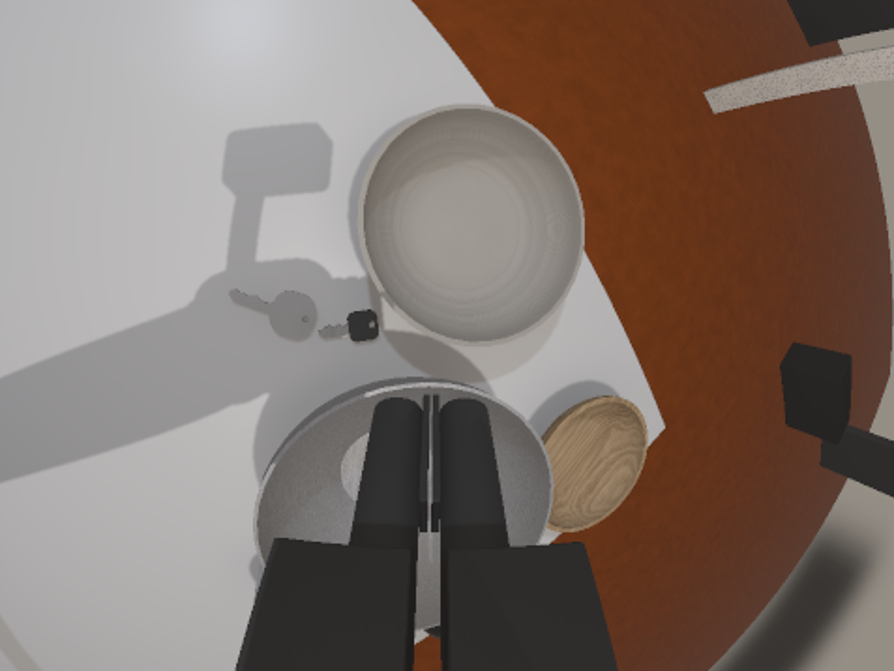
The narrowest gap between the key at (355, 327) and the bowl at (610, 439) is 13.2 cm.
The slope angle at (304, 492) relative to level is 44°.
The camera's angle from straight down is 21°.
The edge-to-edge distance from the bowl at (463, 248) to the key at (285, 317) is 4.3 cm.
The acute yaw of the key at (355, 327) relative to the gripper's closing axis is 6°.
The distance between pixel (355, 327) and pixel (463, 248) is 8.3 cm.
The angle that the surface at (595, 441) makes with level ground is 1°.
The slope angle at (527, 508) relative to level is 75°.
